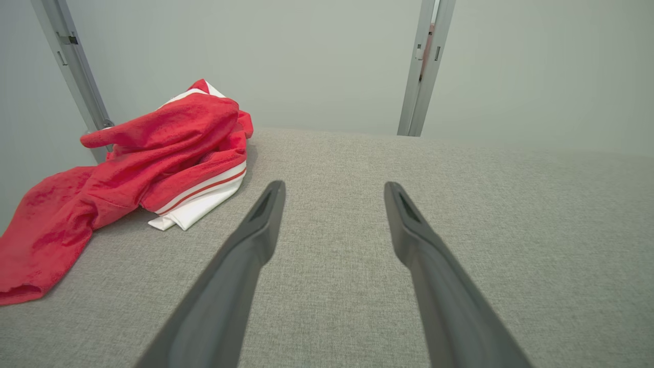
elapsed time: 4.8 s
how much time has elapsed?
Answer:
4.8 seconds
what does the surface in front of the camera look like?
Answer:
flat, grey and fabric-like
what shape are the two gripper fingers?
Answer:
they're long and taper toward rounded tips.
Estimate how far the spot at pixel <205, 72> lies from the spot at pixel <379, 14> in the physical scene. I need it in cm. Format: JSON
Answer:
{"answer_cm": 50.7}
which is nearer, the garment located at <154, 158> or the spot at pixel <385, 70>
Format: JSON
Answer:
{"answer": "garment located at <154, 158>"}
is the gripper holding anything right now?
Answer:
no, nothing
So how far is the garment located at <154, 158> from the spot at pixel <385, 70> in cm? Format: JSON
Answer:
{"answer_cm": 61.4}
